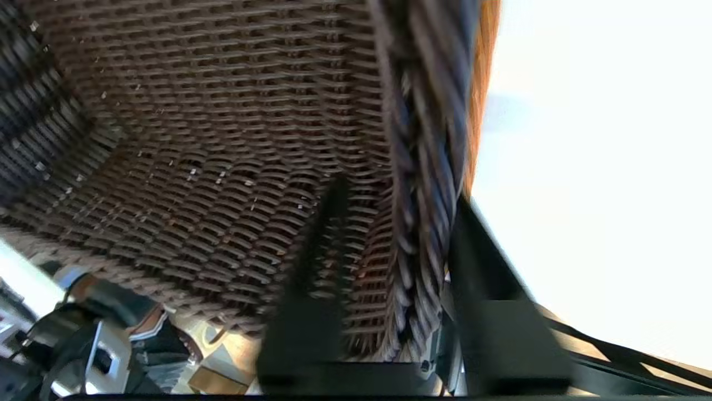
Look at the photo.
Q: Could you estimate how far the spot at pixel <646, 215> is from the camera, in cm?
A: 25.7 cm
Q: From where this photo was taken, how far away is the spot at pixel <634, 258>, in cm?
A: 27.8 cm
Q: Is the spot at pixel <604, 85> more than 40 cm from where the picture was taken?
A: no
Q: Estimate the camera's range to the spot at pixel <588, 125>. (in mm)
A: 236 mm
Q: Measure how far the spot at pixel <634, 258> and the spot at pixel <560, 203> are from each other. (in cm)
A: 7.5 cm
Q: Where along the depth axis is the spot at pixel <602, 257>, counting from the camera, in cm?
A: 28.7 cm
